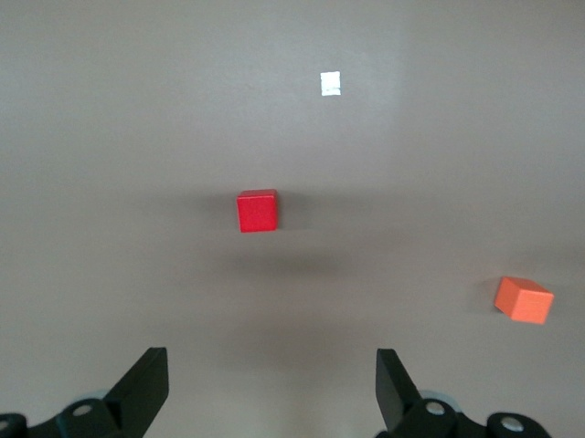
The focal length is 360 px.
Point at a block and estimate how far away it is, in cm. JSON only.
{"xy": [521, 298], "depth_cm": 50.5}
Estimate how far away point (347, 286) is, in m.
0.550
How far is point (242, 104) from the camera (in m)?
0.479
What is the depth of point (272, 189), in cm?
51.0
